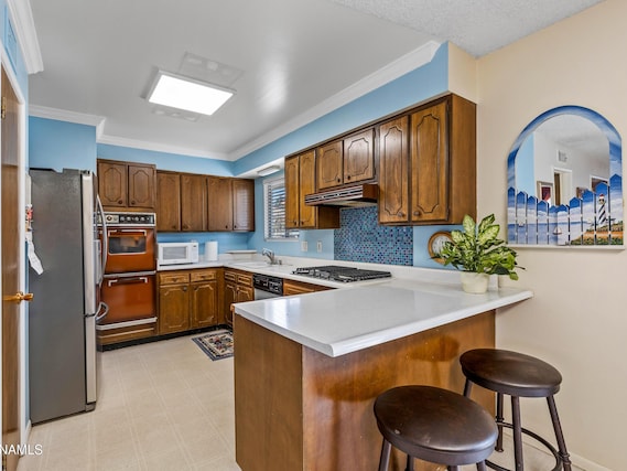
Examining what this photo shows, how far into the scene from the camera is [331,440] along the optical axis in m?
1.32

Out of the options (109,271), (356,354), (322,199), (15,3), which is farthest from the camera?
(109,271)

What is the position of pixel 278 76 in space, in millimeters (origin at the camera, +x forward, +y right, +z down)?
(2608, -286, -1283)

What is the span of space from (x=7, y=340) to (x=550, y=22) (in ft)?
11.1

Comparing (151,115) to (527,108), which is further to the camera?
(151,115)

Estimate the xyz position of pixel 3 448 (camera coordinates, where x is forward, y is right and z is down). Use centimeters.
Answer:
(143, -140, 96)

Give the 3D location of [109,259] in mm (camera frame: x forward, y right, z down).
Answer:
(3607, -2303, 274)

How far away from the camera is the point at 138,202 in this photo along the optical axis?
4017mm

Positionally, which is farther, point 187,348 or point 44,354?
point 187,348

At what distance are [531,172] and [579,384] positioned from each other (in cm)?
127

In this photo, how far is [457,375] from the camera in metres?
1.91

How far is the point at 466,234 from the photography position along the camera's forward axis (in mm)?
2052

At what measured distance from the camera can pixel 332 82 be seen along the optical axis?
2.71 meters

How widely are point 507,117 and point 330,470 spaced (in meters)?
2.30

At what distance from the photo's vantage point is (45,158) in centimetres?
321

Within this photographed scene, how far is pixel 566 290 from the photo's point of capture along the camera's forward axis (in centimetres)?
191

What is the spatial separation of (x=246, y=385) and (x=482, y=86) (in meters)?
2.47

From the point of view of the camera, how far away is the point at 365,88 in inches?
107

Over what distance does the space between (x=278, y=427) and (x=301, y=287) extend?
65.4 inches

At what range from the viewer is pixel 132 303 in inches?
148

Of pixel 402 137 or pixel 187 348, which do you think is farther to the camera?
pixel 187 348

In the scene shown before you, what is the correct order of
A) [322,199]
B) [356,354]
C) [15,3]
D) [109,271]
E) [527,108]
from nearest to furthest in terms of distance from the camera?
[356,354] → [15,3] → [527,108] → [322,199] → [109,271]

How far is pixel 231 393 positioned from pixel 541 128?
2912mm
